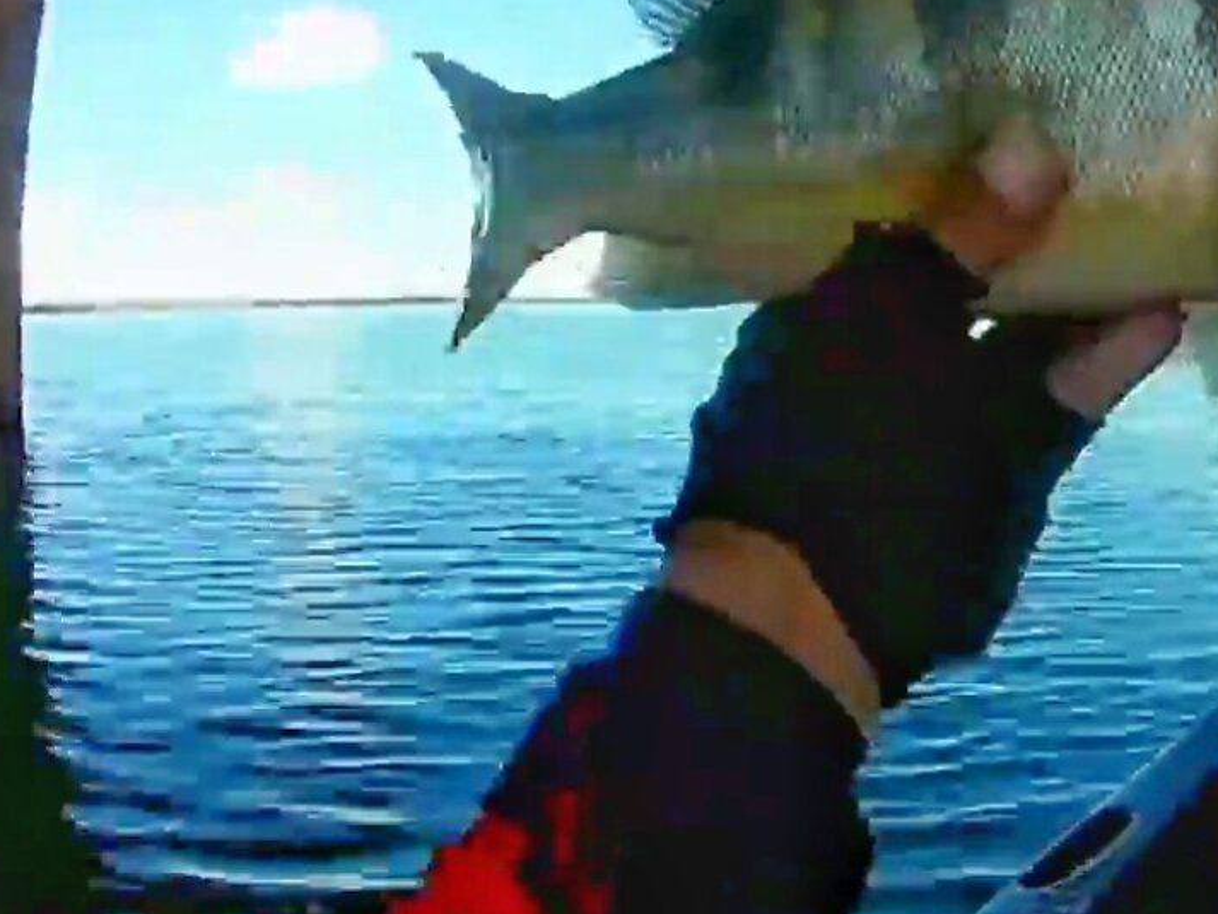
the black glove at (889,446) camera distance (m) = 0.88
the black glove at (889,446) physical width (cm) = 10
